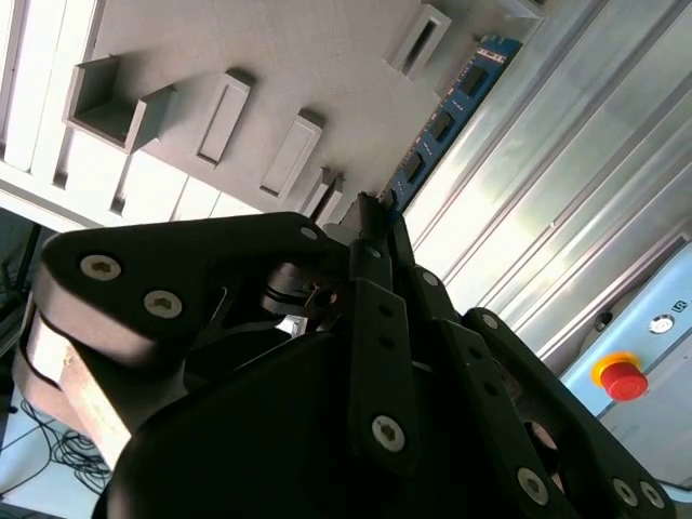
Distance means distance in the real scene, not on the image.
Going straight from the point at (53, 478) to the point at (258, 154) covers 75.7 inches.
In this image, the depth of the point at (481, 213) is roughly 11.8 inches.
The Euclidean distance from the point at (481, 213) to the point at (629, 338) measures 5.8 inches.
